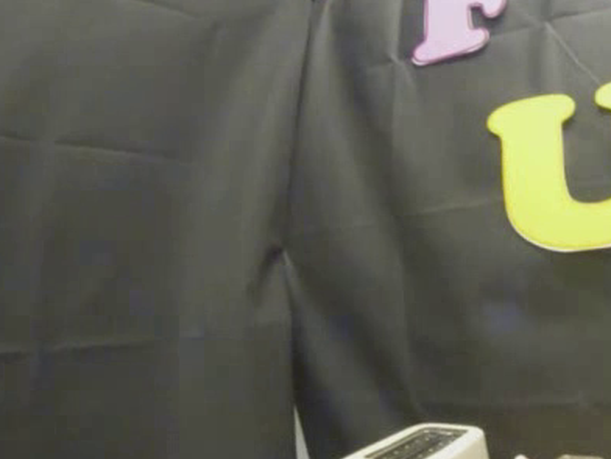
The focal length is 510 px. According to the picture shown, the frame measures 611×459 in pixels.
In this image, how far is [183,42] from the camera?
1.17 m

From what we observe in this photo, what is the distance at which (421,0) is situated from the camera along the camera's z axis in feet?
3.71

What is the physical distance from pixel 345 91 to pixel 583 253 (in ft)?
2.44

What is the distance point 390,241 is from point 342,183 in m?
0.19

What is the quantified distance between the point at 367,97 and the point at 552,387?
0.83m

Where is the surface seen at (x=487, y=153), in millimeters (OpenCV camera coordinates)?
(332, -165, 881)

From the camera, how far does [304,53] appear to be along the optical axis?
1.36 metres

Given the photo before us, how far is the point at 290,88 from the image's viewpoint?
4.242 feet

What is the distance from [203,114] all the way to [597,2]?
2.970ft

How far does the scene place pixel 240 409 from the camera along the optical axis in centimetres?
100.1

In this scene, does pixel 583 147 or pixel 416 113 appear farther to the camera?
pixel 416 113

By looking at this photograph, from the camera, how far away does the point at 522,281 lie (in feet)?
2.58

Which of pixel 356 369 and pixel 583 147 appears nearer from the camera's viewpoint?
pixel 583 147

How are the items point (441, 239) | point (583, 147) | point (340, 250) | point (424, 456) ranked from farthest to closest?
point (340, 250) → point (441, 239) → point (583, 147) → point (424, 456)

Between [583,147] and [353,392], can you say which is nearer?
[583,147]

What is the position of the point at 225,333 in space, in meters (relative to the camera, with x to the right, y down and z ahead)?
(-0.183, 0.235, 1.044)

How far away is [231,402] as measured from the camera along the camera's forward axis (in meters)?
1.00

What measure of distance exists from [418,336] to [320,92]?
0.70 metres

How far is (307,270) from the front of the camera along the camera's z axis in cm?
113.2

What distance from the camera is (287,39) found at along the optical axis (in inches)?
53.54

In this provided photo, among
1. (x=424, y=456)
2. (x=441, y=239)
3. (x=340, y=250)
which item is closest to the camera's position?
(x=424, y=456)

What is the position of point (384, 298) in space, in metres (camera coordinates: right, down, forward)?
(0.157, 0.158, 0.994)

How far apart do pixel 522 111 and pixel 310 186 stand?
51.3 cm
